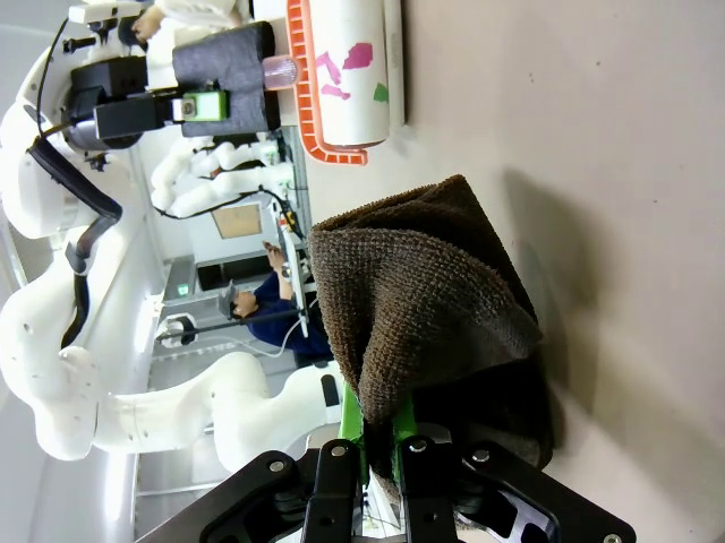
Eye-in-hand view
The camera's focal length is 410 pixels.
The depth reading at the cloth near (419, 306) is 12.0 centimetres.
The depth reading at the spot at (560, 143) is 13.7 centimetres.
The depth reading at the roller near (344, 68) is 22.9 centimetres.
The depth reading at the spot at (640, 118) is 9.8 centimetres.
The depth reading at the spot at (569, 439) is 15.9 centimetres.
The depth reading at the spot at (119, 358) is 333.4 centimetres.
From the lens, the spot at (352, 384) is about 13.4 centimetres away.
